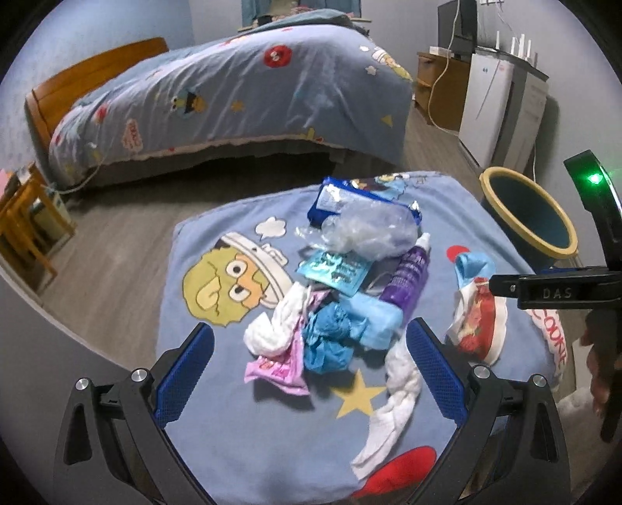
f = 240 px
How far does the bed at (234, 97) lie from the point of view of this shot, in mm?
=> 547 mm
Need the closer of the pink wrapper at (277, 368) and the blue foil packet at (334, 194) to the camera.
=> the pink wrapper
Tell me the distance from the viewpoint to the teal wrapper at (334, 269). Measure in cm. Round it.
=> 26 cm
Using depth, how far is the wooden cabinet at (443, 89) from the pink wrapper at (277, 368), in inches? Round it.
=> 64 in
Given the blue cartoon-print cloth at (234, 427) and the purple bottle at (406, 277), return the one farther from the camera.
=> the purple bottle
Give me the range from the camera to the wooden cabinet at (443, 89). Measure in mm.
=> 1024 mm
